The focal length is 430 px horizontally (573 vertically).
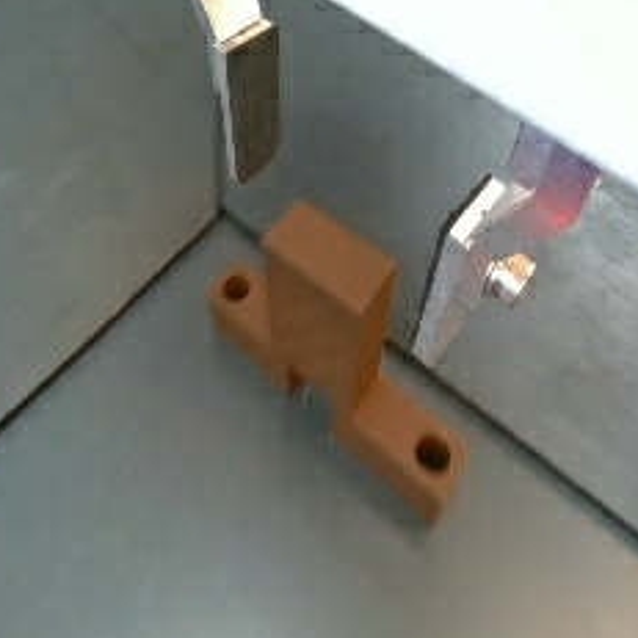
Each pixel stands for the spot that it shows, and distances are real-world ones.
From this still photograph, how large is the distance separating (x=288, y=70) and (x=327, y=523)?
252mm

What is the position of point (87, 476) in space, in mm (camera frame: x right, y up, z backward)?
(-141, -72, -257)

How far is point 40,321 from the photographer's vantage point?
0.921 ft

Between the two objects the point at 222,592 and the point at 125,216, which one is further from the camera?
the point at 125,216

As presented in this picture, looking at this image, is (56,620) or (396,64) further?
(396,64)

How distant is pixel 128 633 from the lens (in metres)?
0.217

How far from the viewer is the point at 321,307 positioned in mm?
211

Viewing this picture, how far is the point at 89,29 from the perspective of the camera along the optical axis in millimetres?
304

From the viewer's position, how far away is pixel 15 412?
0.276 m

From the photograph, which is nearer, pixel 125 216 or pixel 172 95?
pixel 125 216

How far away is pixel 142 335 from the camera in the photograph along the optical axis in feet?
1.017

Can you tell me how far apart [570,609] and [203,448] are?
215mm

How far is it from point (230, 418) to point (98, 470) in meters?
0.083

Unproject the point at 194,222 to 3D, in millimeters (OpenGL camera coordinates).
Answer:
(-102, 59, -352)

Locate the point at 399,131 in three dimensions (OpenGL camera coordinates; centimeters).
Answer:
(5.5, 9.7, -29.9)

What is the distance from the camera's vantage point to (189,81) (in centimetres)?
35.0

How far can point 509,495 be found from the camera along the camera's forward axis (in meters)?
0.258

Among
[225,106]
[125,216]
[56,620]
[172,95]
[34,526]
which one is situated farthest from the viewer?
[172,95]

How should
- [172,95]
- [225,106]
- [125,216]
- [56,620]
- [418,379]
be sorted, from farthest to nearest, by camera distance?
[172,95]
[125,216]
[418,379]
[56,620]
[225,106]

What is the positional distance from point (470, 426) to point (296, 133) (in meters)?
0.204

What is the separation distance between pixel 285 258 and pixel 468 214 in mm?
113

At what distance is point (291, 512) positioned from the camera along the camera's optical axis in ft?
0.820

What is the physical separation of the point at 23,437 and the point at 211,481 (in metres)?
0.126
